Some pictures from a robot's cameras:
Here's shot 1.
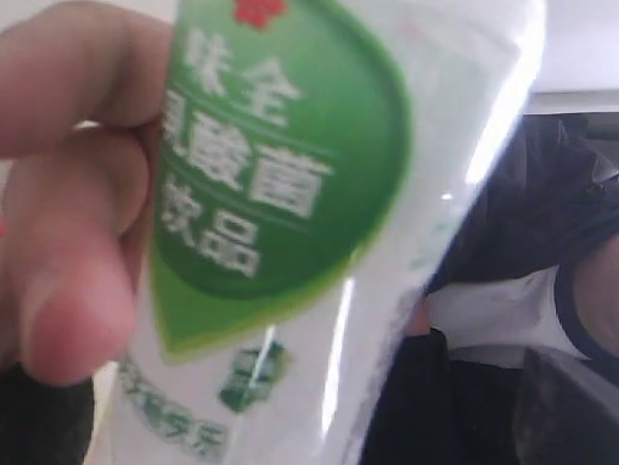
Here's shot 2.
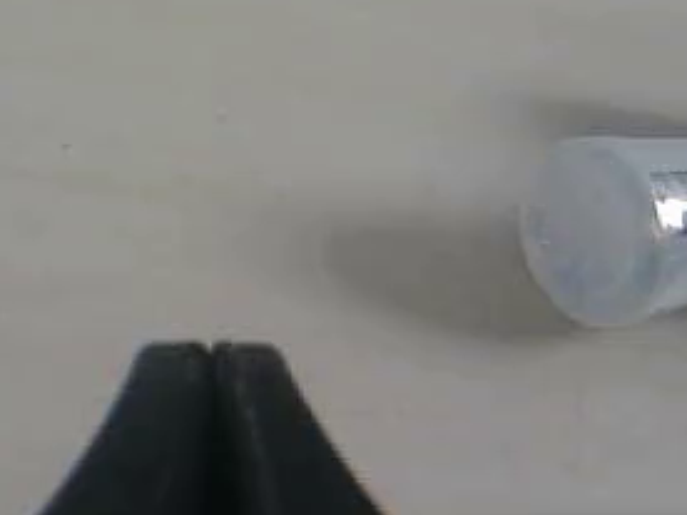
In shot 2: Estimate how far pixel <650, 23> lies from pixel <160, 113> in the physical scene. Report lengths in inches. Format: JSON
{"result_in": 11.5}
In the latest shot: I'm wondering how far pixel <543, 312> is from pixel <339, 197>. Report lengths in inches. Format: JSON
{"result_in": 3.3}
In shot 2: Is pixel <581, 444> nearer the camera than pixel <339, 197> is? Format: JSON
{"result": true}
